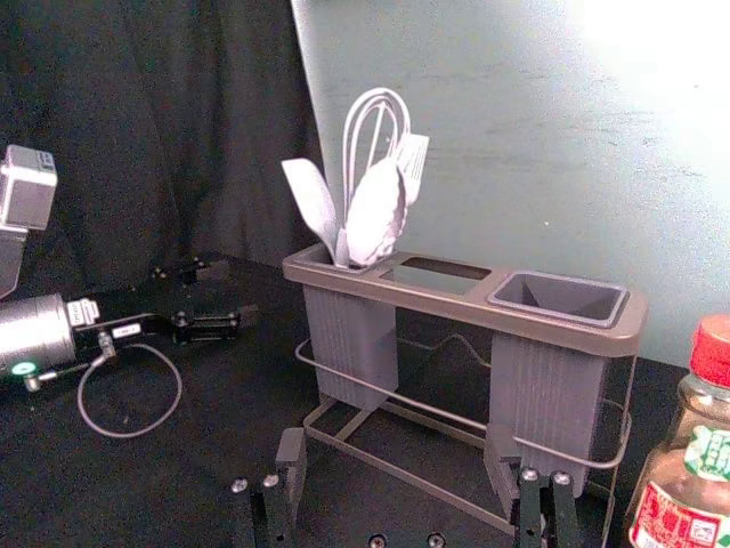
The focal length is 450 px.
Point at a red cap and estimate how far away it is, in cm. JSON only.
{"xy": [711, 354], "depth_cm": 21.3}
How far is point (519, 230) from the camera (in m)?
0.811
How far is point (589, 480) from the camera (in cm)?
32.8
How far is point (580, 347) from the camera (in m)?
0.220
